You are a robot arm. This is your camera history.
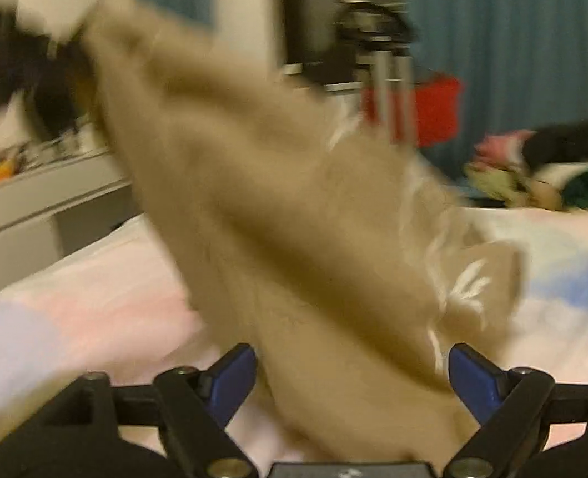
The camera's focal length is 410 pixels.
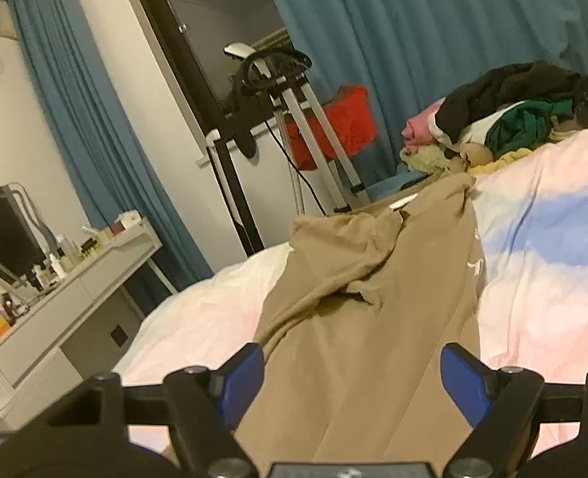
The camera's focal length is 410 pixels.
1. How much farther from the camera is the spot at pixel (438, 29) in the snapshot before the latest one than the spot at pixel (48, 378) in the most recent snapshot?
0.192 m
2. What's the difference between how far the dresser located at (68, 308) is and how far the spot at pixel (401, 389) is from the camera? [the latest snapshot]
about 1.020 m
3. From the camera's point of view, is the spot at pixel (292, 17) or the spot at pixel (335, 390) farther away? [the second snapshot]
the spot at pixel (292, 17)
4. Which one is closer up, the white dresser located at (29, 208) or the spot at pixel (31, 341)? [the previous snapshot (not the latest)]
the spot at pixel (31, 341)
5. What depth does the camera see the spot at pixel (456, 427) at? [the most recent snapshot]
about 0.266 m
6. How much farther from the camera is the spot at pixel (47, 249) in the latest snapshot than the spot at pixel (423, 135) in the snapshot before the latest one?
0.581 m
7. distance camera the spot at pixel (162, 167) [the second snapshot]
about 2.046 m
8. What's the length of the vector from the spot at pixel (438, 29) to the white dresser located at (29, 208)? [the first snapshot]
about 1.541 m
